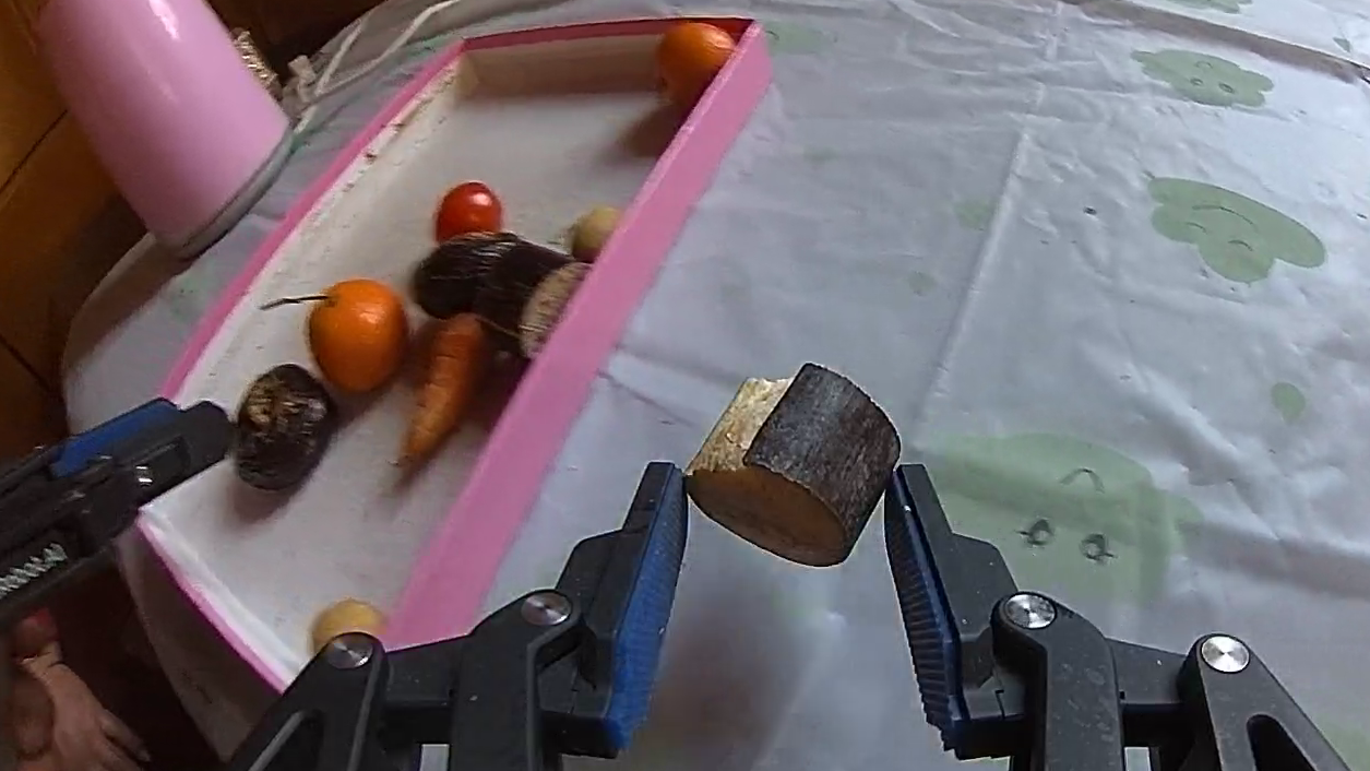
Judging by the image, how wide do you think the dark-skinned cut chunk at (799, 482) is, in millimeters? 31 millimeters.
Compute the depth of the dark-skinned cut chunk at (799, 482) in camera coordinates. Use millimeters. 103 millimeters.
